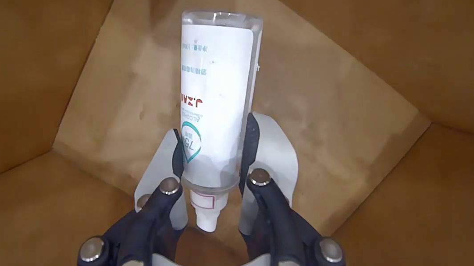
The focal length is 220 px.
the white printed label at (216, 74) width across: 3.2 cm
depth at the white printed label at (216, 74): 9.3 cm
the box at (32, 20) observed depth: 11.0 cm
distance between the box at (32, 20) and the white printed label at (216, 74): 10.8 cm
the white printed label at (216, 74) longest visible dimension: 7.7 cm
